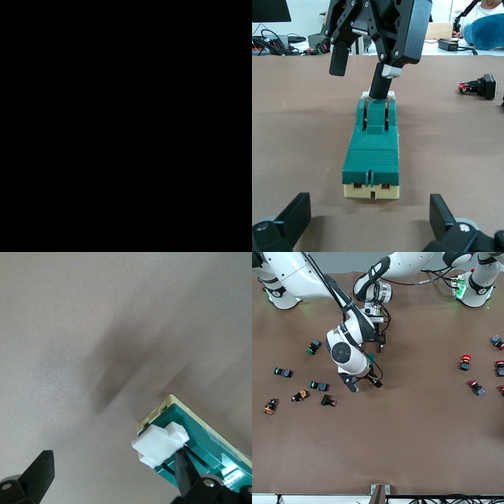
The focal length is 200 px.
How far does the hand have to reach forward to get level with the load switch near column 371, row 153, in m?

0.006 m

Along the gripper frame's vertical axis, how far is the load switch near column 371, row 153 from where the gripper points, in m?

0.042 m up

How far to the left or right of where the gripper is pointing is the load switch near column 371, row 153, in m?

0.001 m to the right

